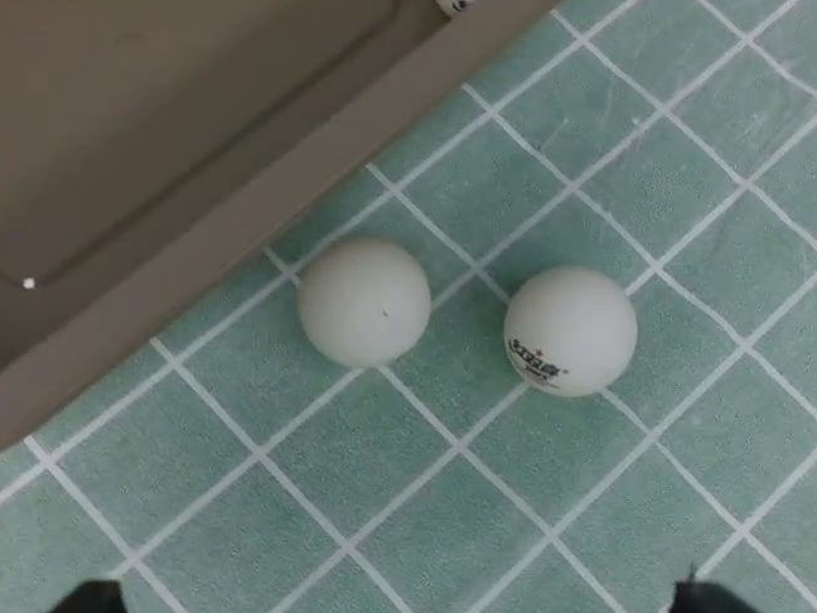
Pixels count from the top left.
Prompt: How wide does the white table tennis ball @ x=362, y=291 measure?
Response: ~4cm

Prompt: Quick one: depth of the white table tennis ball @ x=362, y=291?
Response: ~32cm

